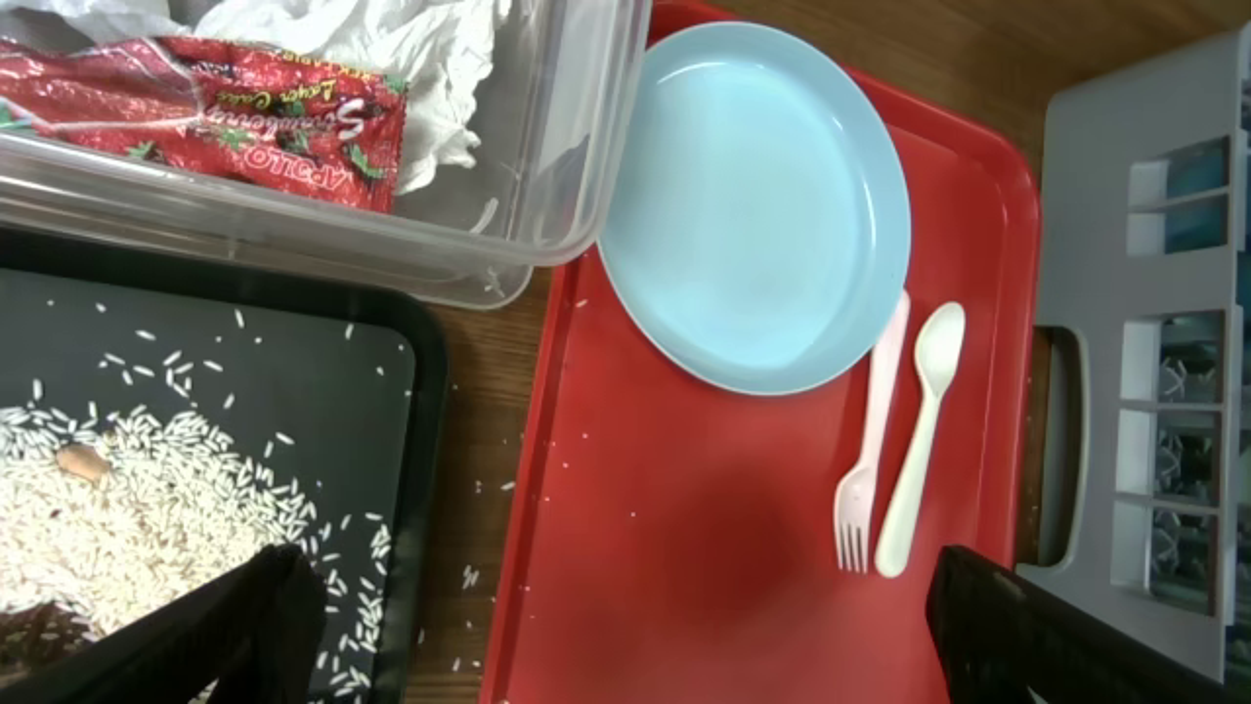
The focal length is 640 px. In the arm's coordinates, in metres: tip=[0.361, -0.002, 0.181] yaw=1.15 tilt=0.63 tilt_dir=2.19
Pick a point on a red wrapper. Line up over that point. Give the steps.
Red wrapper: at (280, 120)
Where the gripper would land: (469, 463)
Gap right in the picture ~ -0.074 m
Gap up in the picture ~ 0.124 m
Picture right, in the arm's axes = (cos(yaw), sin(yaw)) = (cos(1.15), sin(1.15)) = (0.408, 0.913)
Picture up, in the arm's axes = (-sin(yaw), cos(yaw)) = (-0.913, 0.408)
Move = gap right * picture right + gap up * picture up = -0.074 * (0.408, 0.913) + 0.124 * (-0.913, 0.408) = (-0.143, -0.017) m
Target = tip + move = (0.361, -0.002) + (-0.143, -0.017) = (0.218, -0.019) m
Distance to move = sqrt((-0.143)**2 + (-0.017)**2) = 0.144 m
Already lined up (within 0.02 m)? 0.144 >= 0.02, so no
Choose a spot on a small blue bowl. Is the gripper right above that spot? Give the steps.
Small blue bowl: at (757, 237)
Where the gripper would land: (469, 463)
Gap right in the picture ~ 0.142 m
Gap up in the picture ~ 0.114 m
Picture right, in the arm's axes = (cos(yaw), sin(yaw)) = (cos(1.15), sin(1.15)) = (0.408, 0.913)
Picture up, in the arm's axes = (-sin(yaw), cos(yaw)) = (-0.913, 0.408)
Move = gap right * picture right + gap up * picture up = 0.142 * (0.408, 0.913) + 0.114 * (-0.913, 0.408) = (-0.046, 0.176) m
Target = tip + move = (0.361, -0.002) + (-0.046, 0.176) = (0.315, 0.174) m
Distance to move = sqrt((-0.046)**2 + 0.176**2) = 0.182 m
Lined up (within 0.02 m)? 0.182 >= 0.02, so no
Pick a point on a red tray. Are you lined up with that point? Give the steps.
Red tray: at (679, 599)
Where the gripper would land: (469, 463)
Gap right in the picture ~ 0.101 m
Gap up in the picture ~ -0.067 m
Picture right, in the arm's axes = (cos(yaw), sin(yaw)) = (cos(1.15), sin(1.15)) = (0.408, 0.913)
Picture up, in the arm's axes = (-sin(yaw), cos(yaw)) = (-0.913, 0.408)
Move = gap right * picture right + gap up * picture up = 0.101 * (0.408, 0.913) + (-0.067) * (-0.913, 0.408) = (0.102, 0.065) m
Target = tip + move = (0.361, -0.002) + (0.102, 0.065) = (0.463, 0.063) m
Distance to move = sqrt(0.102**2 + 0.065**2) = 0.121 m
Lined up (within 0.02 m)? 0.121 >= 0.02, so no
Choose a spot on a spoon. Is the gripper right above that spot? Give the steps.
Spoon: at (941, 339)
Where the gripper would land: (469, 463)
Gap right in the picture ~ 0.261 m
Gap up in the picture ~ 0.066 m
Picture right, in the arm's axes = (cos(yaw), sin(yaw)) = (cos(1.15), sin(1.15)) = (0.408, 0.913)
Picture up, in the arm's axes = (-sin(yaw), cos(yaw)) = (-0.913, 0.408)
Move = gap right * picture right + gap up * picture up = 0.261 * (0.408, 0.913) + 0.066 * (-0.913, 0.408) = (0.046, 0.265) m
Target = tip + move = (0.361, -0.002) + (0.046, 0.265) = (0.407, 0.263) m
Distance to move = sqrt(0.046**2 + 0.265**2) = 0.269 m
Lined up (within 0.02 m)? 0.269 >= 0.02, so no
